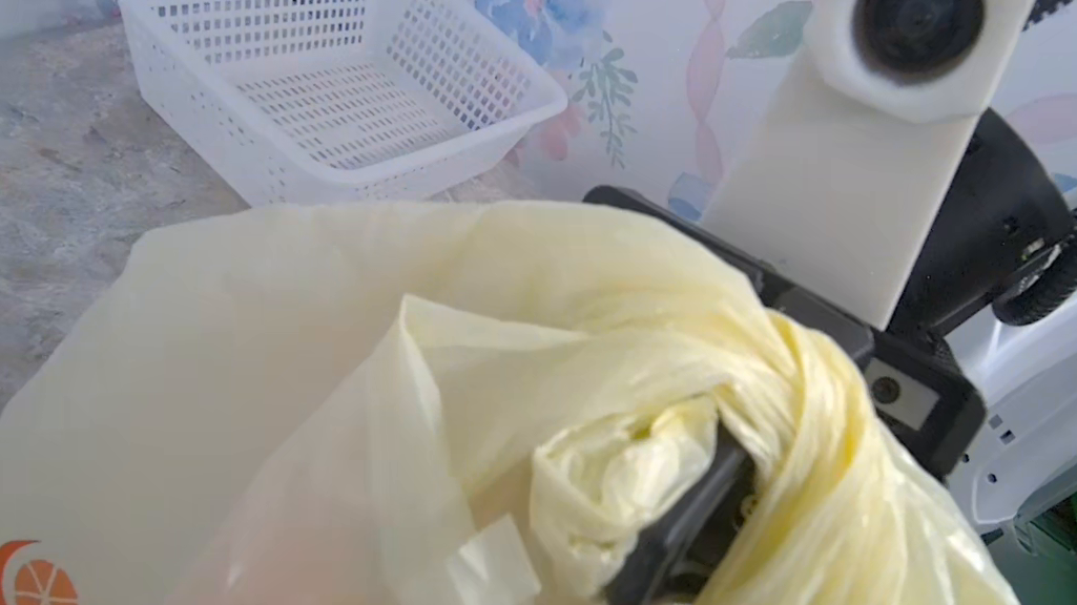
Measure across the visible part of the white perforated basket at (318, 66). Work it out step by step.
Physical size: about 36.0 cm
Edge pixels: (136, 75), (537, 66)
Size in pixels = sqrt((537 - 136)^2 + (75 - 66)^2) = 401 px
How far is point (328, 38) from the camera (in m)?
0.731
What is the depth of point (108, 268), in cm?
46.2
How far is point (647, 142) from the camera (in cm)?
78.2
